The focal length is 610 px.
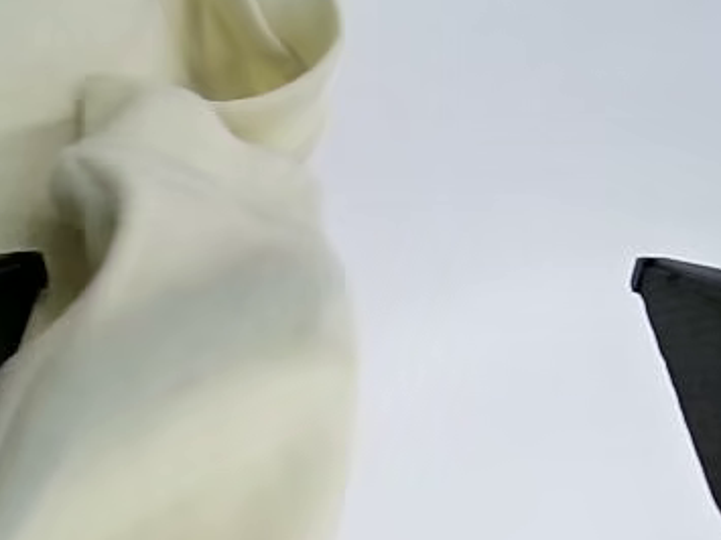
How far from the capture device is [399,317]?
19.0cm

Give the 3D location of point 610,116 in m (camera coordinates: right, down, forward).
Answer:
(0.122, -0.075, 0.301)

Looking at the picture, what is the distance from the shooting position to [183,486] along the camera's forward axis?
105 millimetres

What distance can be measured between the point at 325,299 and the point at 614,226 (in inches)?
7.63

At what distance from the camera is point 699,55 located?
14.91 inches

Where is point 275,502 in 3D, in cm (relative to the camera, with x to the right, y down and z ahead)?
(-1.8, 4.9, 13.4)

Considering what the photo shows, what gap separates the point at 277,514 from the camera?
5.28 inches

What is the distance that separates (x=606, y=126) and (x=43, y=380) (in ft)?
0.923

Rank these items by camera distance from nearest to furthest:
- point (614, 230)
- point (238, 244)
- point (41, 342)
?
1. point (41, 342)
2. point (238, 244)
3. point (614, 230)

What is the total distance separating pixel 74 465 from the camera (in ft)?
0.269

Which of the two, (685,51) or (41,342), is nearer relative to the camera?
(41,342)

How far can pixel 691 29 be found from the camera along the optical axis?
0.377m

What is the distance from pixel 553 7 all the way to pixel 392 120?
132mm

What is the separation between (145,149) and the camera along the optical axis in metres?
0.108

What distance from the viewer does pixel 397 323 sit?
189 mm

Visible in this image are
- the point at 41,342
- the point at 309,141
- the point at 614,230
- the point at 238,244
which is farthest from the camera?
the point at 614,230

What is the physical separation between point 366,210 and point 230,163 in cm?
7.0

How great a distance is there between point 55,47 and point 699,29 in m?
0.393

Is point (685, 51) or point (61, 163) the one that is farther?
point (685, 51)

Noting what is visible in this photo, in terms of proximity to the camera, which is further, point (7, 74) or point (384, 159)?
point (384, 159)

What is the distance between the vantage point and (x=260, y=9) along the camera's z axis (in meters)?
0.152

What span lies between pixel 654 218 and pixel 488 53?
140 mm

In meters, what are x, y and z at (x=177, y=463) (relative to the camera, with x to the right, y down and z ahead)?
(-0.029, 0.031, 0.100)
